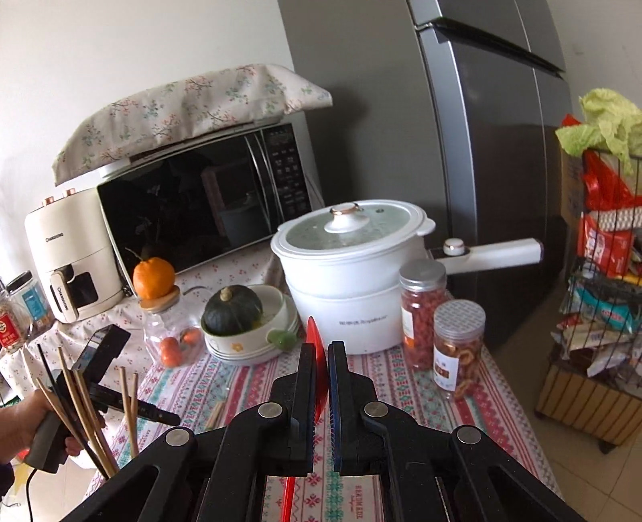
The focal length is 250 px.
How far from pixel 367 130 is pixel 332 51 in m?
0.257

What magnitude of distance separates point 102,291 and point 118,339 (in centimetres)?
39.0

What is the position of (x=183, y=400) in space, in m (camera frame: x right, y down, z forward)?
(-0.226, 0.213, 0.411)

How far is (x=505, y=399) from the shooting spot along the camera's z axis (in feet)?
0.977

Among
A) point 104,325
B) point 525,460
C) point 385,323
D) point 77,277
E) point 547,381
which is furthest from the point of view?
point 104,325

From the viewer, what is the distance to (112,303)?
0.589 m

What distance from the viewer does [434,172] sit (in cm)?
56.0

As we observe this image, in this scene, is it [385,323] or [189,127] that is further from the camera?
[189,127]

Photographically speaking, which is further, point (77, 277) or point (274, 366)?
point (77, 277)

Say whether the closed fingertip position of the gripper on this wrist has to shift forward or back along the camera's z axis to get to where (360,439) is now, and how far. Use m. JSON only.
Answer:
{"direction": "back", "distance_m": 0.060}

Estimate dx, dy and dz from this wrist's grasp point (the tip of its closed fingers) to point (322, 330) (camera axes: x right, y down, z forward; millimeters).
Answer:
(0, 54, 305)

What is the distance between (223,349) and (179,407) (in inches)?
4.91

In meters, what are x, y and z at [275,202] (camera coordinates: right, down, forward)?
(-0.107, -0.152, 0.656)

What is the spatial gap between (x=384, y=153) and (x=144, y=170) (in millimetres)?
544

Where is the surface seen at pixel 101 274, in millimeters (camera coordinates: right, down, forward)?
(-526, 11, 563)

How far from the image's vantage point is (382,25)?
468mm

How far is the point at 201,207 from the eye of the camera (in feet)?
1.921

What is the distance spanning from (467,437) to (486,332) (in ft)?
2.349

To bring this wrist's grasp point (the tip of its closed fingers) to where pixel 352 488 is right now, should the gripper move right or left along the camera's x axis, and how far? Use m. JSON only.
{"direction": "right", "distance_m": 0.031}

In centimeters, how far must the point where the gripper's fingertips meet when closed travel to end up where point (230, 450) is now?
7.5

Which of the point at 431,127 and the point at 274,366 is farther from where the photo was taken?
the point at 431,127

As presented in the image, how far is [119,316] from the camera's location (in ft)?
1.917

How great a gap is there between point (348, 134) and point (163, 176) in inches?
19.65

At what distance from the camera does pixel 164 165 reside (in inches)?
20.23

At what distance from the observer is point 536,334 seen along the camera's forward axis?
728mm

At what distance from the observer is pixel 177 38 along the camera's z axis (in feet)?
2.144

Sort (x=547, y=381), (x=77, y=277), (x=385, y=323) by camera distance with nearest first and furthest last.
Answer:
1. (x=385, y=323)
2. (x=547, y=381)
3. (x=77, y=277)
